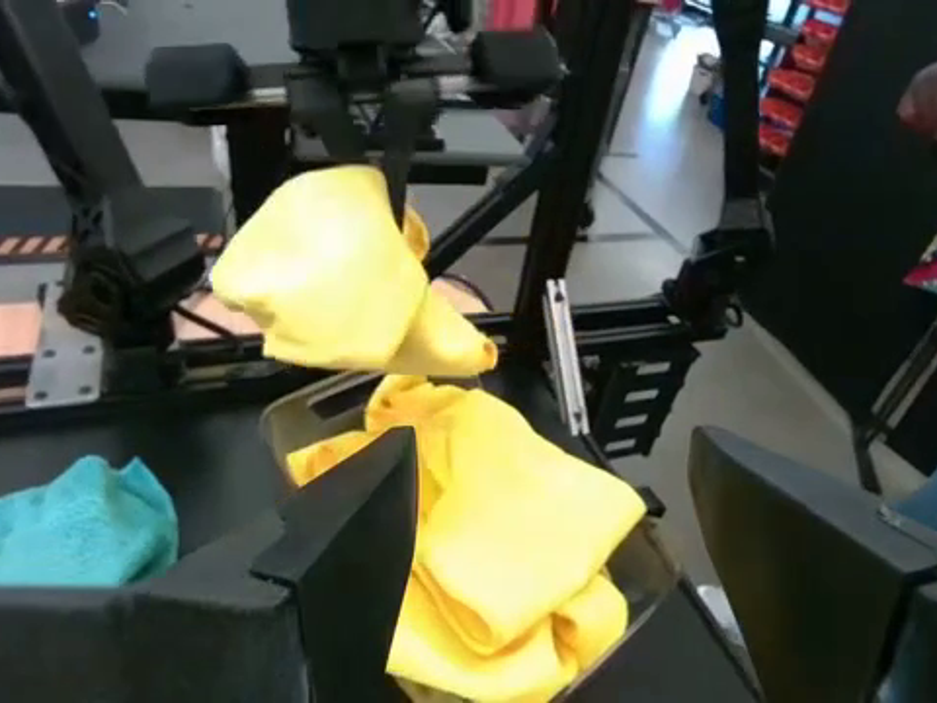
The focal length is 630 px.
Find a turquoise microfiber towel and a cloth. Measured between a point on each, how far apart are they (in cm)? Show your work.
Turquoise microfiber towel: at (79, 530), depth: about 37.4 cm
Cloth: at (319, 270), depth: about 26.9 cm
Gap in the image plane: about 22.4 cm
Depth gap = 37.4 - 26.9 = 10.5 cm
Straight-line distance = sqrt(gap in the image plane^2 + depth gap^2) = sqrt(22.4^2 + 10.5^2) = 24.7 cm
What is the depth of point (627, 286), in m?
2.54
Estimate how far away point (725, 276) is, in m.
0.72
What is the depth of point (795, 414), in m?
2.08
